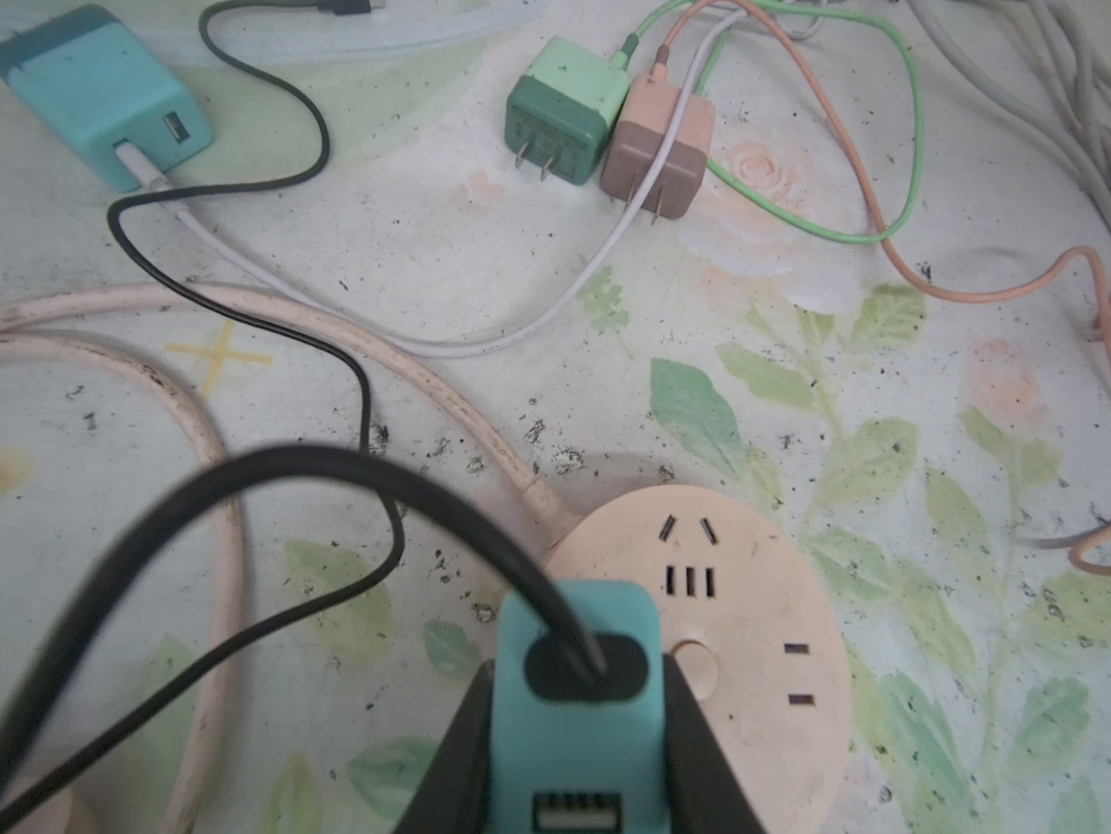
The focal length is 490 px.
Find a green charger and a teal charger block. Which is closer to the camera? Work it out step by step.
Green charger: at (573, 87), depth: about 20.4 cm
Teal charger block: at (79, 69), depth: about 16.4 cm
Comparison: 16.4 < 20.4
Closer: teal charger block
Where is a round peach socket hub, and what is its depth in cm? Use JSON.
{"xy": [753, 640], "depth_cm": 14.7}
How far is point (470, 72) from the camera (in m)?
0.23
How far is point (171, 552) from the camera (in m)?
0.15
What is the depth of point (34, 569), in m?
0.14
